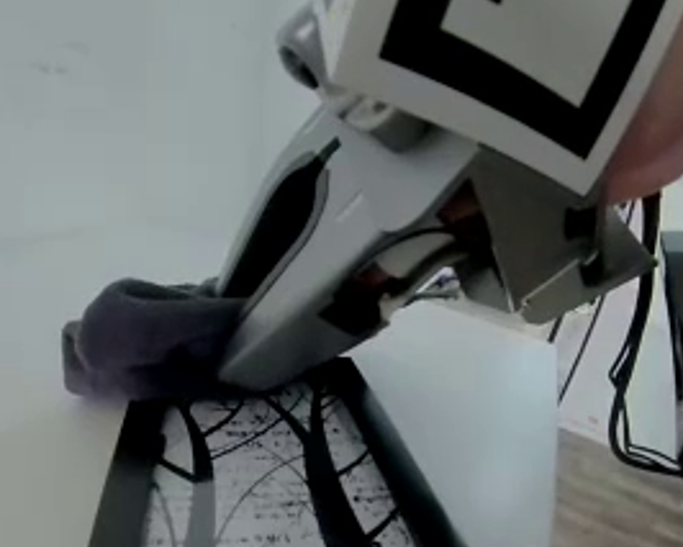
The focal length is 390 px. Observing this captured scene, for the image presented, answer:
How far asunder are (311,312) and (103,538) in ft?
0.33

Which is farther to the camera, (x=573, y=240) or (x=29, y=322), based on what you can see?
(x=29, y=322)

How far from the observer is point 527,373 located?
28.1 centimetres

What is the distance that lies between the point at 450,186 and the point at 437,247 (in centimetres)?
2.4

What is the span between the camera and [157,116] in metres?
0.61

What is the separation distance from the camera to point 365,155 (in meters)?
0.13

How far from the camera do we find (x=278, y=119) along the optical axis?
2.873 feet

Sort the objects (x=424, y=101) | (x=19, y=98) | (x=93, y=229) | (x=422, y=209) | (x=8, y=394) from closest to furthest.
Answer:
(x=424, y=101)
(x=422, y=209)
(x=8, y=394)
(x=19, y=98)
(x=93, y=229)

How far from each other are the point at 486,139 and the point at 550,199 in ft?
0.11

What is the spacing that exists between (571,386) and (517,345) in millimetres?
2024

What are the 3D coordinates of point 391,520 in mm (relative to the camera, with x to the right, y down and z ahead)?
(20, 83, 116)

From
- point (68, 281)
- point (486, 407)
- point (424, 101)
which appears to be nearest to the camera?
point (424, 101)

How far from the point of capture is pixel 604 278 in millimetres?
154

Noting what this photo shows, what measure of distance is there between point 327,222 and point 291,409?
88 millimetres

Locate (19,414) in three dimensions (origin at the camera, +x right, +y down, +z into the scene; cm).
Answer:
(-15.2, 5.8, 13.6)

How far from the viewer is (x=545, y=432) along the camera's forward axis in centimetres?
20.5

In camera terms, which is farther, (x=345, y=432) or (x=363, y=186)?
(x=345, y=432)

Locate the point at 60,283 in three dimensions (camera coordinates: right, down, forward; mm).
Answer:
(-261, -4, 312)

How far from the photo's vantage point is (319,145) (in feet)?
0.53

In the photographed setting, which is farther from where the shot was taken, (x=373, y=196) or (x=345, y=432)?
(x=345, y=432)

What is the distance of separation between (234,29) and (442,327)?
27.53 inches

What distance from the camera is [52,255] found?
0.40 metres

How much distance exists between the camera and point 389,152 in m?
0.13
